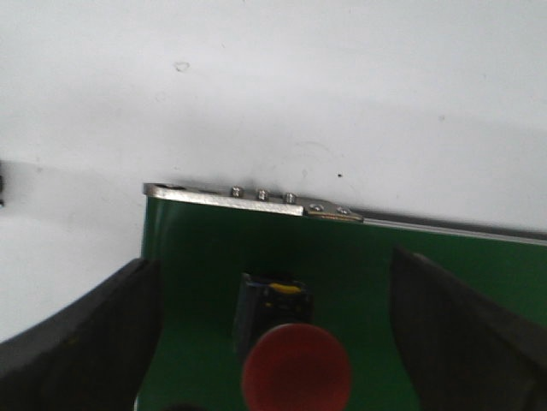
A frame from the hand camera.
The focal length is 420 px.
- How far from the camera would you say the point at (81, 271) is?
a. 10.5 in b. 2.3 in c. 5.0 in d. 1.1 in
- a
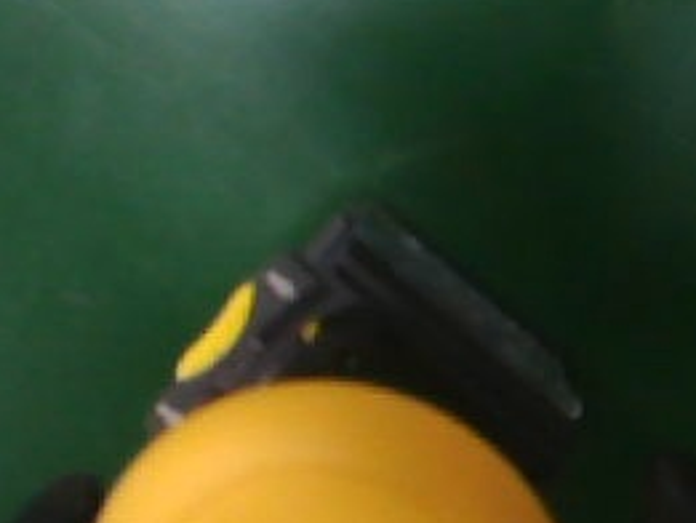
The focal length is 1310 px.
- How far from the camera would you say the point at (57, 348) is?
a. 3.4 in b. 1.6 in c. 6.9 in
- c
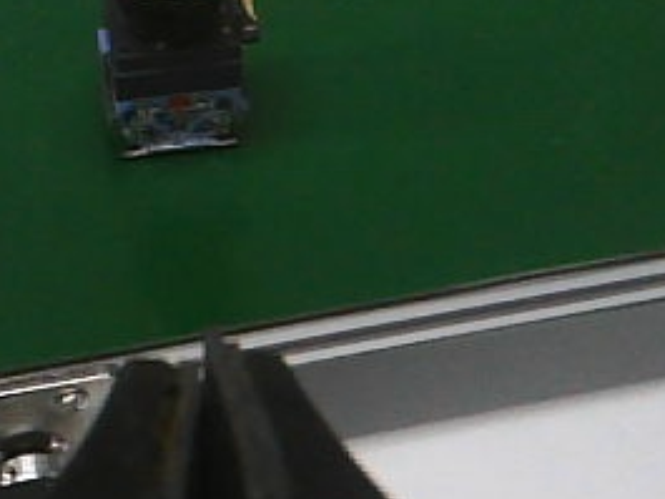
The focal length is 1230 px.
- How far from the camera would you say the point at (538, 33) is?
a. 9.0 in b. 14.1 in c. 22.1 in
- b
